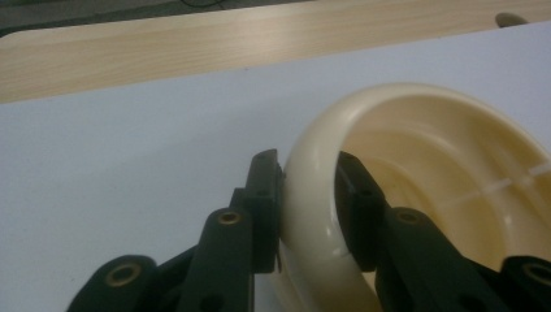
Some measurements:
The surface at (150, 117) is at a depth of 197 mm.
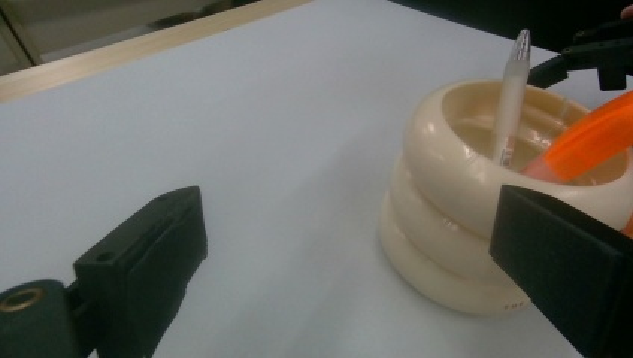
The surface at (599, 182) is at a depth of 141 mm.
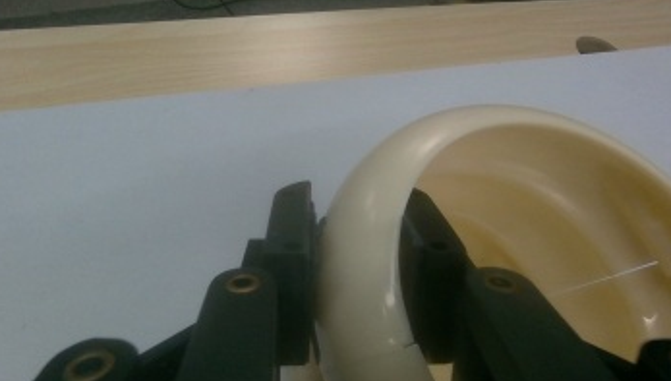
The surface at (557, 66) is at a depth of 360 mm.
